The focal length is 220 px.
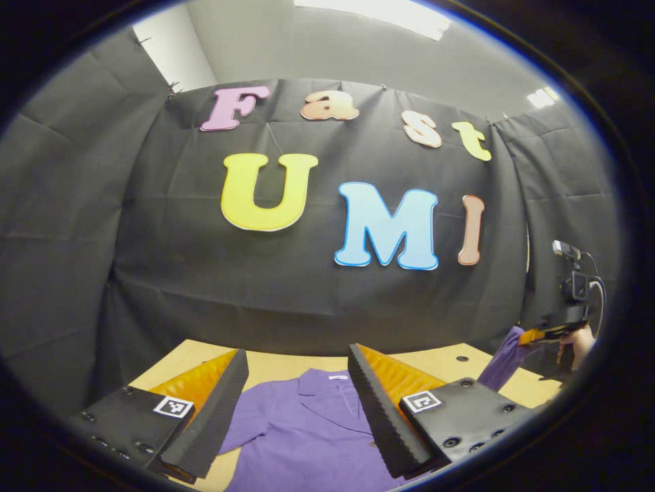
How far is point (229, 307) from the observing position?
2.300 feet

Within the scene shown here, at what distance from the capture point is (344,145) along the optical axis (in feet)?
2.790

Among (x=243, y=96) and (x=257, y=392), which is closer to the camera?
(x=257, y=392)

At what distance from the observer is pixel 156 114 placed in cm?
76.7

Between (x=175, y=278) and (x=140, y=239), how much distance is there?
272 millimetres

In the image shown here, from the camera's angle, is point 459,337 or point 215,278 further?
point 459,337

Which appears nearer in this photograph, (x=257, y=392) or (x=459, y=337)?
(x=257, y=392)

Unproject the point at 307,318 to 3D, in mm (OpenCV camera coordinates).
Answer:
(-66, 290, 733)

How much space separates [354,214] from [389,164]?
0.322 m

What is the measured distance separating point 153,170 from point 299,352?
113.1 centimetres

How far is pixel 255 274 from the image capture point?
0.724 metres

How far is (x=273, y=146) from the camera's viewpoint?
2.690ft

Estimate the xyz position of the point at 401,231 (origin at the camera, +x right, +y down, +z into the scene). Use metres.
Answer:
(0.282, -0.060, 0.794)

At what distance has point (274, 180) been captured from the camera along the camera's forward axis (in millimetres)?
797

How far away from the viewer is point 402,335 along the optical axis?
2.603 ft

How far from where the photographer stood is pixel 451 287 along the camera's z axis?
827mm

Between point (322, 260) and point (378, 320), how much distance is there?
0.339 m

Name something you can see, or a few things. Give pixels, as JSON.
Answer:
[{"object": "shirt", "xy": [301, 430]}, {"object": "wall cloth", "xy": [62, 225]}]
